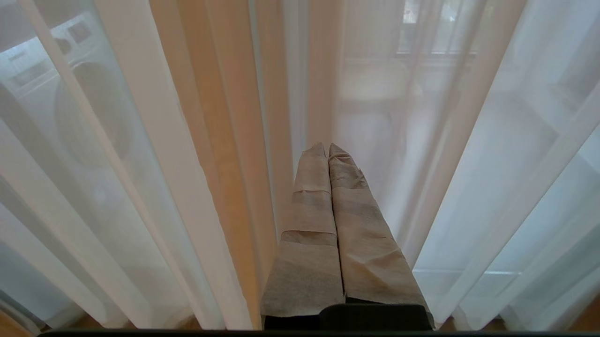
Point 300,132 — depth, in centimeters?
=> 62 centimeters.
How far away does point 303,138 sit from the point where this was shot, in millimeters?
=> Its depth is about 636 millimeters.
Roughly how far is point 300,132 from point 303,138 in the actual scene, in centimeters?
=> Best guess: 2 centimeters.
